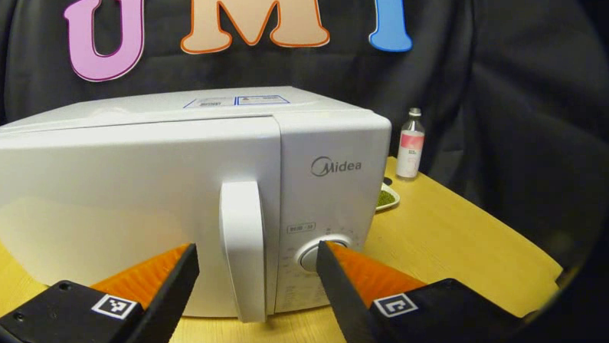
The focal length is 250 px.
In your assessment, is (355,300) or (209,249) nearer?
(355,300)

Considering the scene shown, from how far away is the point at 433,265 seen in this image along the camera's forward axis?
10.64 inches

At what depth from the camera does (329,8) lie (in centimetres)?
46.7

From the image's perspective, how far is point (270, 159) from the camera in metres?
0.126

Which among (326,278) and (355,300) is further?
(326,278)

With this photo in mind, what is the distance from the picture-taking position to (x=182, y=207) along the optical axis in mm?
126

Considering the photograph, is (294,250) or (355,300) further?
(294,250)

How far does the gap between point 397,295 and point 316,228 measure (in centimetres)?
7.9

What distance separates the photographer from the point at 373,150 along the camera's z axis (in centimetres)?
14.1

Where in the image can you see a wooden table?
(455,236)

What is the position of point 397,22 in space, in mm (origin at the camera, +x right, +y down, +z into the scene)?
(271, -419, 496)

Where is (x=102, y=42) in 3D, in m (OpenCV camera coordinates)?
(-0.468, -0.341, 0.352)

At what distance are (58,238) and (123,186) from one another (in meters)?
0.107

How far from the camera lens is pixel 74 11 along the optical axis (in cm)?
27.1

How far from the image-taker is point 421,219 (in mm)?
368

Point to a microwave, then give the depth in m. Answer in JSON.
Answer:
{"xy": [132, 183], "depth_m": 0.112}

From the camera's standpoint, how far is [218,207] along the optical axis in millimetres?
131

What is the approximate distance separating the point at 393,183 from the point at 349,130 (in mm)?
413

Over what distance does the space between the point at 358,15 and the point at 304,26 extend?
0.505 ft
